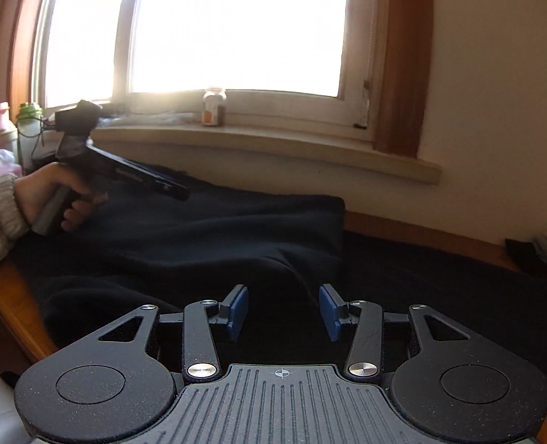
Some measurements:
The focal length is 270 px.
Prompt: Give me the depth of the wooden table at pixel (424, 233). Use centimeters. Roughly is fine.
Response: 47 centimeters

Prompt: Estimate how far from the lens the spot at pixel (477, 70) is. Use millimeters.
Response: 353 millimeters

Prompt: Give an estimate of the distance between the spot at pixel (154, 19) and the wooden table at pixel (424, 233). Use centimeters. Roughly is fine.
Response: 86 centimeters

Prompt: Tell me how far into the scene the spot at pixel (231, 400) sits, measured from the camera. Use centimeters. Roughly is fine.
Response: 5 centimeters

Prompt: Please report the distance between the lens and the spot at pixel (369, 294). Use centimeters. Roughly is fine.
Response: 31 centimeters

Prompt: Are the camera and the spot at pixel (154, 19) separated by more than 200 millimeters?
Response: Yes

